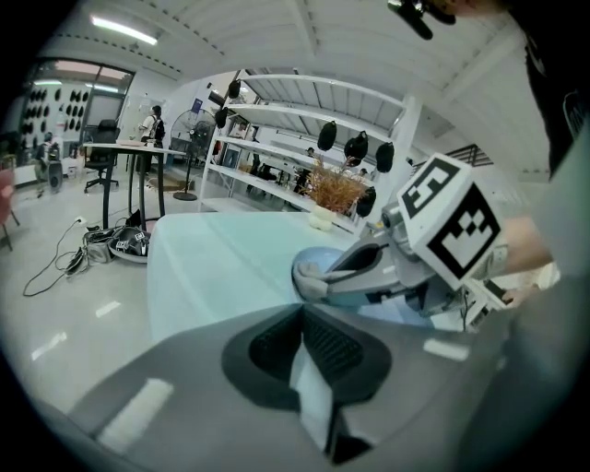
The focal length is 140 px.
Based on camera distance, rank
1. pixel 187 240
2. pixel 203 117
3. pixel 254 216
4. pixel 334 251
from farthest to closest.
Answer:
pixel 203 117
pixel 254 216
pixel 334 251
pixel 187 240

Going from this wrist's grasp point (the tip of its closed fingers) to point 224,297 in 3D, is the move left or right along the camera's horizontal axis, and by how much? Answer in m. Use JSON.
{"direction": "left", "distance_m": 0.087}

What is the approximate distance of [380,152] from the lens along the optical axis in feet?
3.051

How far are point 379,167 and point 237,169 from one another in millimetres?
1963

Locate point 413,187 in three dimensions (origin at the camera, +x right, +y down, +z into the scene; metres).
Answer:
(0.105, -0.042, 0.101)

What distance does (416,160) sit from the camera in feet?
16.768

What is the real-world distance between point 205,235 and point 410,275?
28.0 centimetres

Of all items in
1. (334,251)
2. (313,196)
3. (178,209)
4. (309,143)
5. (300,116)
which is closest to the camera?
(334,251)

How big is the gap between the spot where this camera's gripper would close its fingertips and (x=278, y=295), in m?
0.069

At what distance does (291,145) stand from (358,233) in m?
6.286

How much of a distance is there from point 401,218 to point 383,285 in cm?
6.8

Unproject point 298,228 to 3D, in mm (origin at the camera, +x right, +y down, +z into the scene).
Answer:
(2, -18, 428)

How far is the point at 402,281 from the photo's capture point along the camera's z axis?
0.097 metres

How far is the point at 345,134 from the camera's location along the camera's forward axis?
1184 millimetres

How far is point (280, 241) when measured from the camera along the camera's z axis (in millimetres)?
302

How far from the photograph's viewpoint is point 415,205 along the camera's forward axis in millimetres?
89

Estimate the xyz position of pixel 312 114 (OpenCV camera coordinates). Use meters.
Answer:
(0.133, -1.092, 1.040)

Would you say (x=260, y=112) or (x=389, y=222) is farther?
(x=260, y=112)

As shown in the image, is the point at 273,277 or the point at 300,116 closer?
the point at 273,277

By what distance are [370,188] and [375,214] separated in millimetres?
578

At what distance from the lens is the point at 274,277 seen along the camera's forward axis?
0.638 ft

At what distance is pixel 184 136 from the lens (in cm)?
283.6

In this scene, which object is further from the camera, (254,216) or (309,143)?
(309,143)

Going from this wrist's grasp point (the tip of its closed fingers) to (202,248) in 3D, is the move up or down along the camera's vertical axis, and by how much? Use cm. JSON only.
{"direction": "up", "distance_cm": 3.2}

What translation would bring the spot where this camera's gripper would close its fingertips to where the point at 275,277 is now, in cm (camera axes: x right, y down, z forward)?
(-4.0, 0.9, 8.5)

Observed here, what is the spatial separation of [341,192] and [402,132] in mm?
1165

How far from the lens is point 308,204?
134.1 cm
